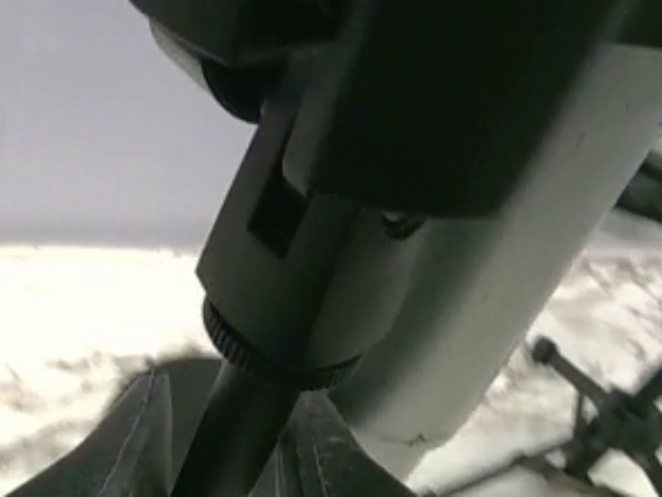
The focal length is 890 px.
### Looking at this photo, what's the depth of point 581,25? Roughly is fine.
7 centimetres.

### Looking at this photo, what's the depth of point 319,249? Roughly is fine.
9 centimetres.

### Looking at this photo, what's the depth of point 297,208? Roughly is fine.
9 centimetres.

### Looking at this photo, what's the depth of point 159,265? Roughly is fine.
49 centimetres.

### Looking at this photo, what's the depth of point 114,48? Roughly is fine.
42 centimetres.

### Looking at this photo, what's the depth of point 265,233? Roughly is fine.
9 centimetres.

